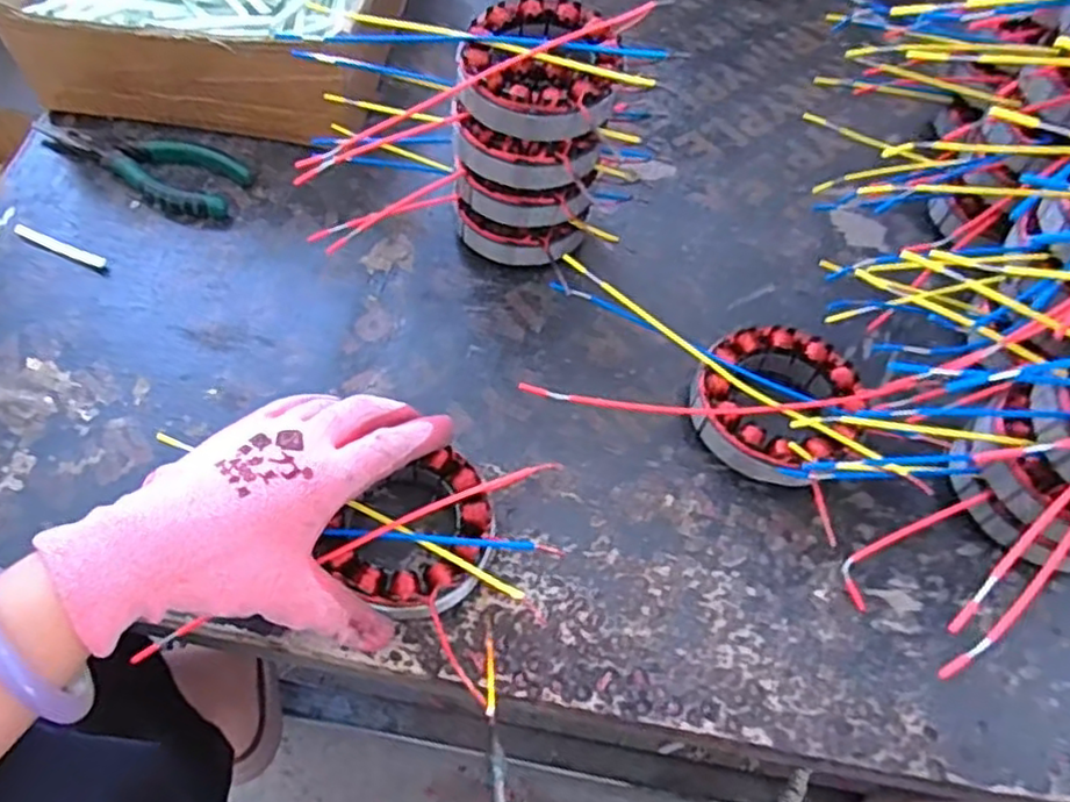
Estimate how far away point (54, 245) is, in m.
0.490
